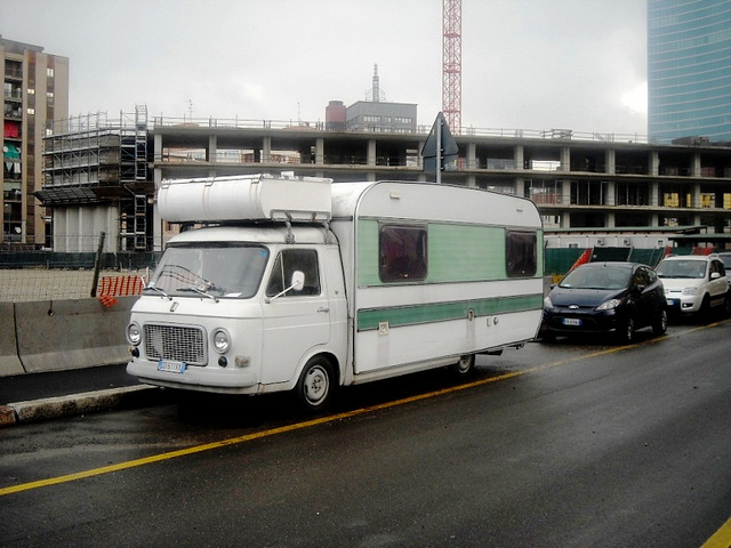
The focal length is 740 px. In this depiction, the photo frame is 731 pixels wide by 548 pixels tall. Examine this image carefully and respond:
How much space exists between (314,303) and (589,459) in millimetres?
3391

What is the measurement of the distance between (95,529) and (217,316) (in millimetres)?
3033

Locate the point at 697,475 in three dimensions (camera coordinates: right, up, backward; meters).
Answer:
(2.82, -1.71, -6.29)

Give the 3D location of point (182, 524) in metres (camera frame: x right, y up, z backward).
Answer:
(-1.25, -1.71, -5.04)

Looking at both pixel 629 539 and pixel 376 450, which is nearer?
pixel 629 539

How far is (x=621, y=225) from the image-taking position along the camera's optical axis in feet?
260

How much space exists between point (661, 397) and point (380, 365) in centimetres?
375

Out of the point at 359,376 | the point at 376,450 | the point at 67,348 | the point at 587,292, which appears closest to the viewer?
the point at 376,450

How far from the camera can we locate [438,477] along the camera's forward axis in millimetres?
6164

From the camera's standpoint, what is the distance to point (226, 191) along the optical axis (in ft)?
27.7

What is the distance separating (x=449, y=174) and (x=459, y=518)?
6876cm

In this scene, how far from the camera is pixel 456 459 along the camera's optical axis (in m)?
6.73

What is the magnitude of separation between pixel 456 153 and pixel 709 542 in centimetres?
1077

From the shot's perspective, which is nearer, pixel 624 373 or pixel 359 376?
pixel 359 376

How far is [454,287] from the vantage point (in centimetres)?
1040

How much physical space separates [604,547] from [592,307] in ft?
37.0

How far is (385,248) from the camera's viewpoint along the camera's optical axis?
9188mm

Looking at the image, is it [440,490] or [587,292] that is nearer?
[440,490]

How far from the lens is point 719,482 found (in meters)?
6.11

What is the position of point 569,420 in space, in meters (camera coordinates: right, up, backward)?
(2.30, -1.65, -8.35)

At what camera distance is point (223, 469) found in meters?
6.36

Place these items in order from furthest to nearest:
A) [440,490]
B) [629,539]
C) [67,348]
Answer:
1. [67,348]
2. [440,490]
3. [629,539]

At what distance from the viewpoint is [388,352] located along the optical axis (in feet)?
30.3
